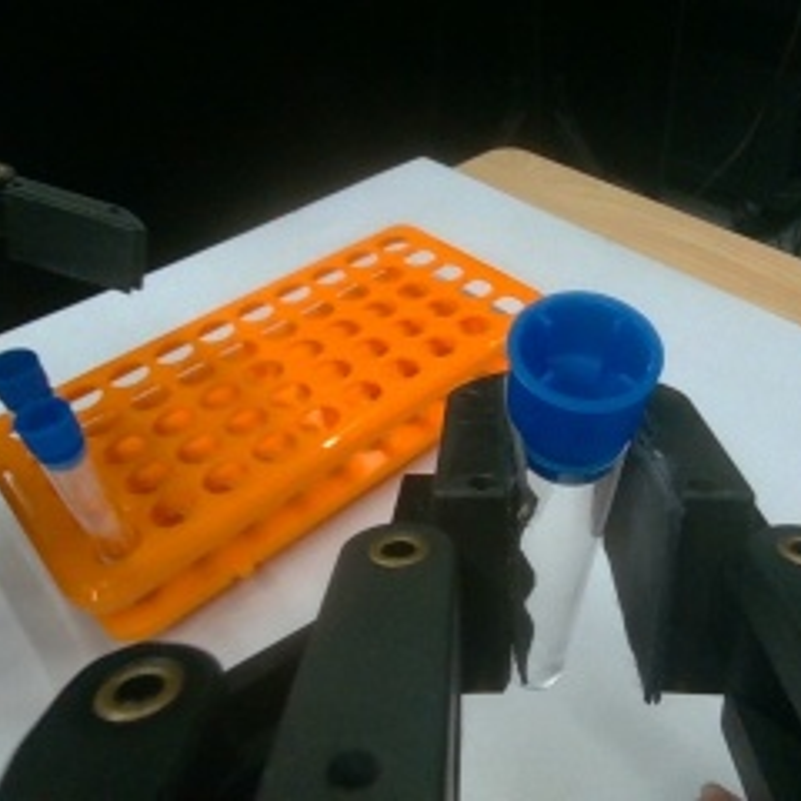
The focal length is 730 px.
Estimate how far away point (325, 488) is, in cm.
31.2
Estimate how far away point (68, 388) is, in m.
0.326
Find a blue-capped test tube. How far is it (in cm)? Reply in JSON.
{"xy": [585, 345], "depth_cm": 8.1}
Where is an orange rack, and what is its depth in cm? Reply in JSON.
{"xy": [268, 408], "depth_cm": 31.2}
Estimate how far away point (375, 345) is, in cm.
34.7
